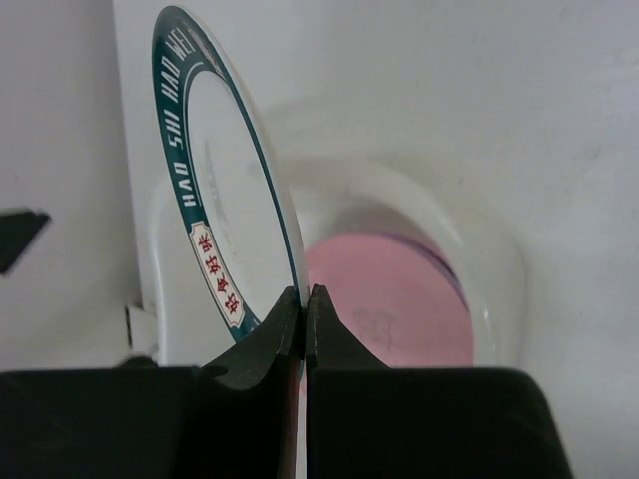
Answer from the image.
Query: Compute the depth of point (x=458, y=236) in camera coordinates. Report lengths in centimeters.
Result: 32.7 cm
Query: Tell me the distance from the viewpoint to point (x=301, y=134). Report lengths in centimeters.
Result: 43.7 cm
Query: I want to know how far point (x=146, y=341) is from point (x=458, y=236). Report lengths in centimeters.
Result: 70.8 cm
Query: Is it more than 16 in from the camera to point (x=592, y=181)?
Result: nope
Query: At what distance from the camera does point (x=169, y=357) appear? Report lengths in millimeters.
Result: 659 mm
